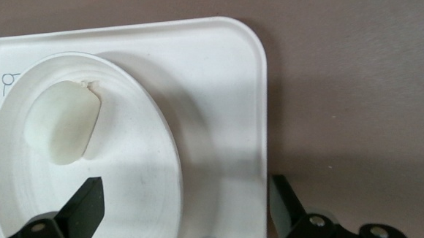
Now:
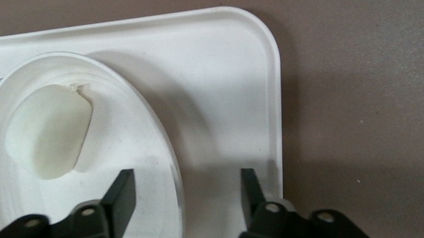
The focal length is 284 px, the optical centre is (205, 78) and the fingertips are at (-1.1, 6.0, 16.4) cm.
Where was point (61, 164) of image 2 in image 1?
[73, 152]
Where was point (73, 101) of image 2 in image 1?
[84, 95]
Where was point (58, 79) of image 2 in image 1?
[70, 76]
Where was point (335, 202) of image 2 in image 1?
[311, 185]
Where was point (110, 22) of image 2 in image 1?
[119, 26]
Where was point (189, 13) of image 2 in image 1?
[190, 21]
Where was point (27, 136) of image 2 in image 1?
[45, 126]
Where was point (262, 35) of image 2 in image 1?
[252, 42]
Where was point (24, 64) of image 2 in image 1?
[40, 62]
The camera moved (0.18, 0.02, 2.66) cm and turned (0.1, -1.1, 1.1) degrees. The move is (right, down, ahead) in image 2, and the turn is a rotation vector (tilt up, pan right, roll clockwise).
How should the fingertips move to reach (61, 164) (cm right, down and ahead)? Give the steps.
Same point in image 1: (73, 152)
Lens distortion: small
Corrected for the turn = (73, 152) rotated by (-0.1, 1.1, -1.1) degrees = (81, 154)
Disparity in x = 81 - 61 = 20 px
Pixels from centre = 81 - 205 = -124 px
Depth = (focal length · move right - pixels from centre · move ahead) / disparity = (284 · 0.18 - (-124) · 2.66) / 20 = (51.12 - (-329.84)) / 20 = 380.96 / 20 = 19.0 cm
Right of the camera ≈ -9.7 cm
Down from the camera ≈ 5.9 cm
From the fingertips = (right, down, depth) - fingertips = (-9.7, 5.9, 19.0) - (-1.1, 6.0, 16.4) = (-8.6, -0.1, 2.6) cm
Between the fingers? no
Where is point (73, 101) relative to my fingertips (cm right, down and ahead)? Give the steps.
Same point in image 1: (84, 95)
Lens distortion: small
Corrected for the turn = (84, 95) rotated by (-0.1, 1.1, -1.1) degrees = (91, 98)
Disparity in x = 91 - 73 = 18 px
Pixels from centre = 91 - 205 = -114 px
Depth = (focal length · move right - pixels from centre · move ahead) / disparity = (284 · 0.18 - (-114) · 2.66) / 18 = (51.12 - (-303.24)) / 18 = 354.36 / 18 = 19.7 cm
Right of the camera = (x - centre x) · depth / focal length = (73 - 205) · 19.7 / 284 = -9.2 cm
Down from the camera = (y - centre y) · depth / focal length = (101 - 78) · 19.7 / 284 = 1.6 cm
From the fingertips = (right, down, depth) - fingertips = (-9.2, 1.6, 19.7) - (-1.1, 6.0, 16.4) = (-8.1, -4.4, 3.3) cm
Between the fingers? no
